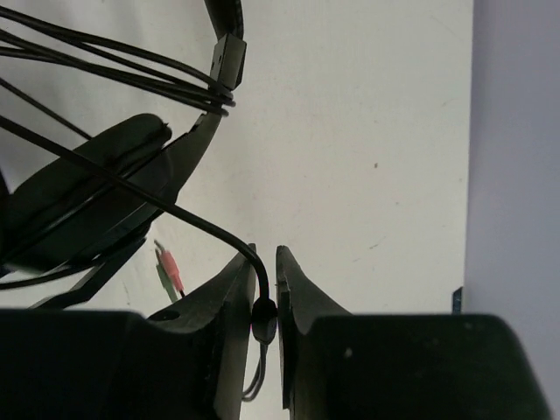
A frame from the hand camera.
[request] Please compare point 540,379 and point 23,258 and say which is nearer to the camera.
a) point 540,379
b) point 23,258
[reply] b
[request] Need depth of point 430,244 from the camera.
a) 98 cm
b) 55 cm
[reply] b
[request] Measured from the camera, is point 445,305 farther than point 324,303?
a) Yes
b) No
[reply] a
